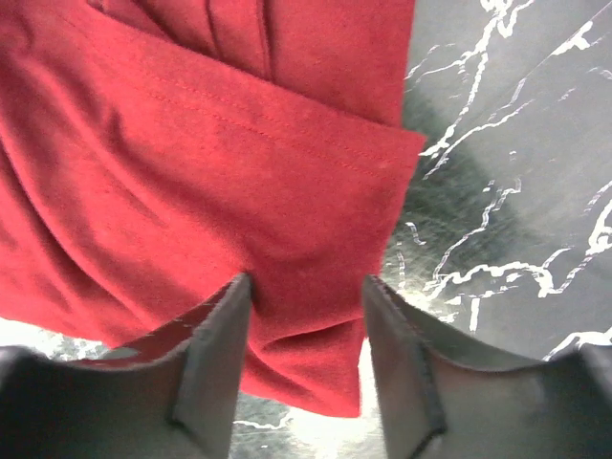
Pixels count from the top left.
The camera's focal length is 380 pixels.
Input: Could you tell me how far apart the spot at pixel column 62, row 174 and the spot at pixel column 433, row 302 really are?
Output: 18.1 centimeters
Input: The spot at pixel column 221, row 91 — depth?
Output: 14.3 centimeters
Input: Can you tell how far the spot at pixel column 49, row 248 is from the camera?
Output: 16.6 centimeters
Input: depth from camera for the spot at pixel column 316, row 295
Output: 15.6 centimeters
